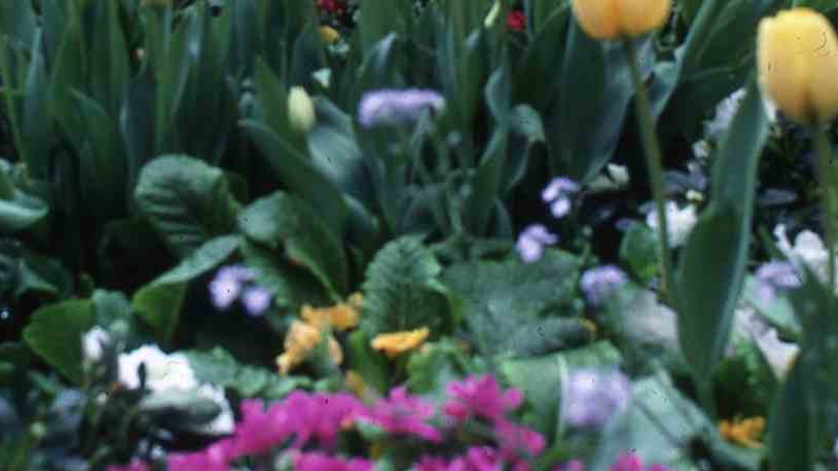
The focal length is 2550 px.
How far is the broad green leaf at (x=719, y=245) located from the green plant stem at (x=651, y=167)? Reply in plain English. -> A string stretched from the broad green leaf at (x=719, y=245) to the green plant stem at (x=651, y=167) would measure 0.06 meters.
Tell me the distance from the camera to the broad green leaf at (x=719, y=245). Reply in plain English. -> In this image, the depth of the broad green leaf at (x=719, y=245) is roughly 1.39 meters.
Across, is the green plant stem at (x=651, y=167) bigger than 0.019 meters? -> no
